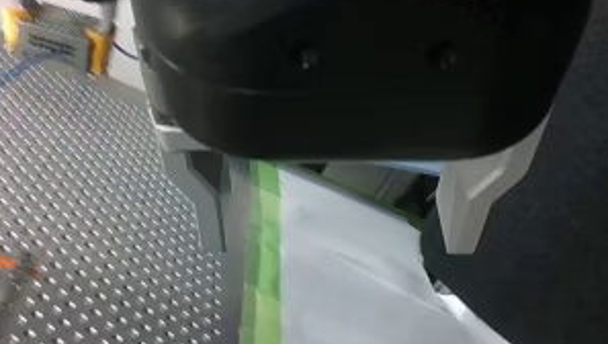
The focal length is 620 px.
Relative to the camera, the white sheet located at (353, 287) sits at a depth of 72.8 centimeters.
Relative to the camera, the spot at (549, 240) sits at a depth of 79.2 centimeters.
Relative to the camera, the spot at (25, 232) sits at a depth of 51.3 centimeters.
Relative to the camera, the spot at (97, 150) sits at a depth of 67.8 centimeters.
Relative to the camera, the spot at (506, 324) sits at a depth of 82.3 centimeters.
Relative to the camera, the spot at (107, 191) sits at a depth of 62.1 centimeters.
